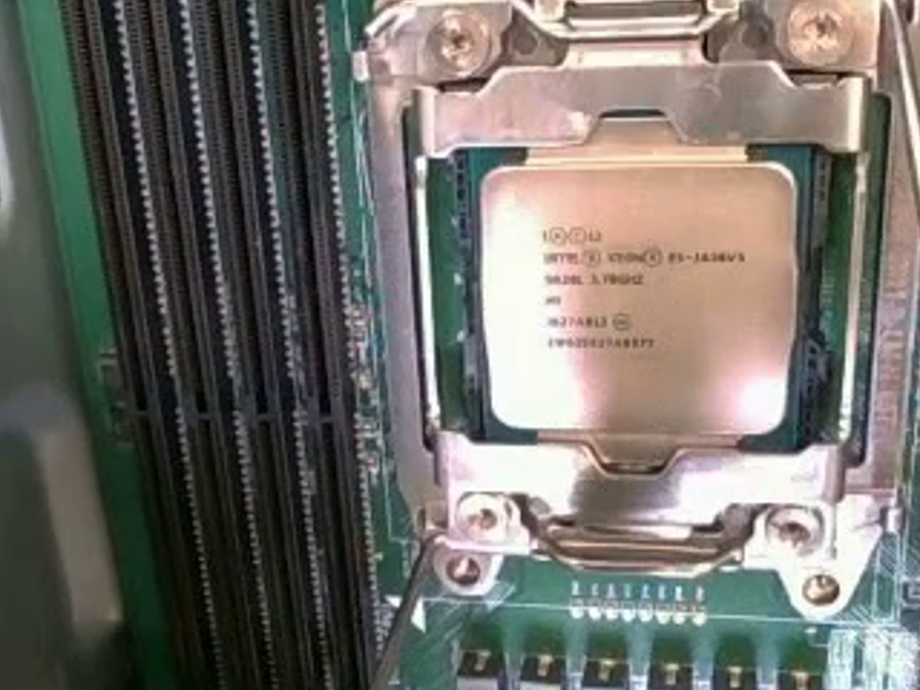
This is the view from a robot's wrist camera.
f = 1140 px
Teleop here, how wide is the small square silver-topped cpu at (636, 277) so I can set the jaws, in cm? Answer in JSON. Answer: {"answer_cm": 4.4}
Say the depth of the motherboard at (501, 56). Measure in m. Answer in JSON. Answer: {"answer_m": 0.152}
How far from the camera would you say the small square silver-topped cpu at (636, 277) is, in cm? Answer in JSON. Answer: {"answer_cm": 15.6}
